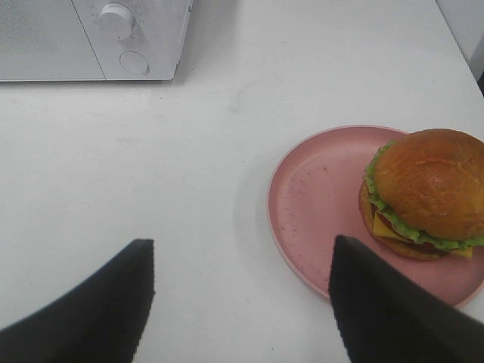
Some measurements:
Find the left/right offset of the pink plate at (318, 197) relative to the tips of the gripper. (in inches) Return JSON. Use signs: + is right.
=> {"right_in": 3.4}
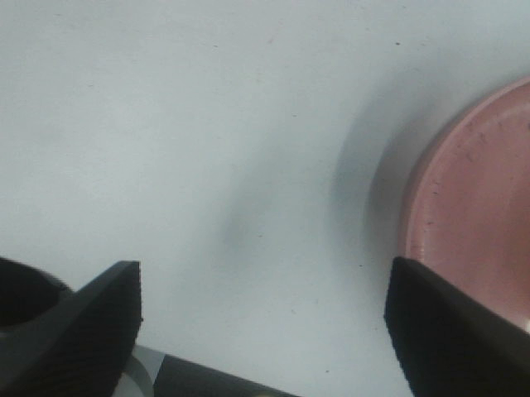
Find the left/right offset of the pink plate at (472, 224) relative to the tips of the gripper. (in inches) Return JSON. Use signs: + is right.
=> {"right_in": 4.9}
